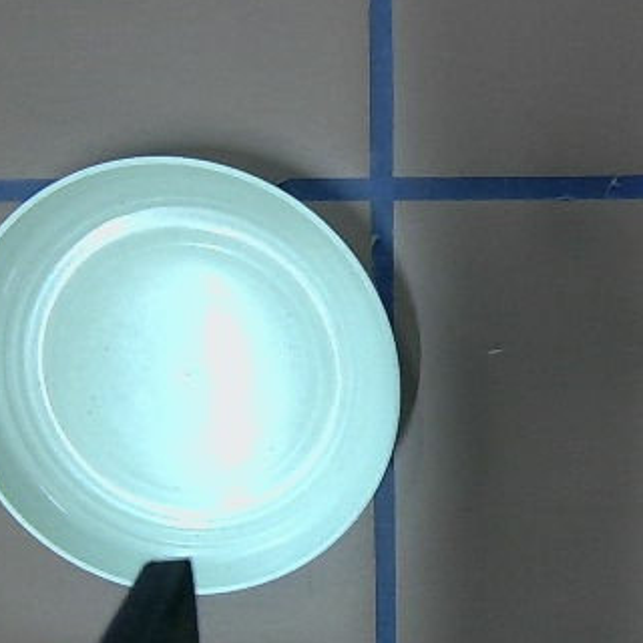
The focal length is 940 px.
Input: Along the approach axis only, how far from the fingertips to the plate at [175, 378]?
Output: ~26.5 cm
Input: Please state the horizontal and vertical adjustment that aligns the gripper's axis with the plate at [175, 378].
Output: 12.3 cm left; 2.8 cm down
